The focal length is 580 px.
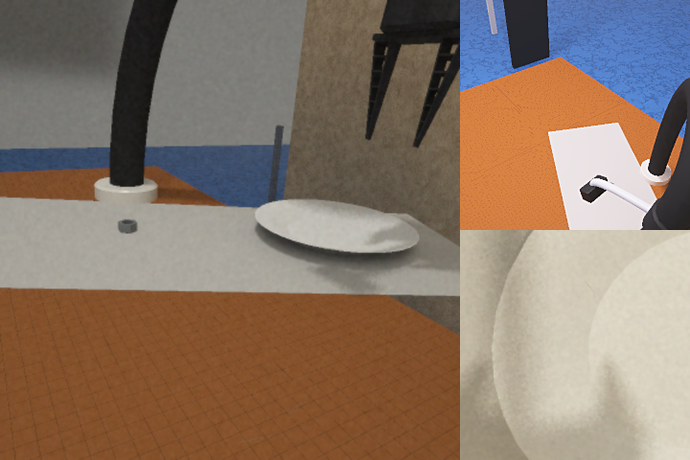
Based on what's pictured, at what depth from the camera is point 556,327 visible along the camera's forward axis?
0.251 meters

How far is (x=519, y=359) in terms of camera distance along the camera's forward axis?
0.824ft

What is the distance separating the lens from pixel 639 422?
0.280 m

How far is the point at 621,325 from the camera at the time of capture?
25.8 centimetres

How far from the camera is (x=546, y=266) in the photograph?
0.234 metres

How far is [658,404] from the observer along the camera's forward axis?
275mm

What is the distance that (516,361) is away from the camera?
0.823 feet

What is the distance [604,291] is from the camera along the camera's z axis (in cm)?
25.1
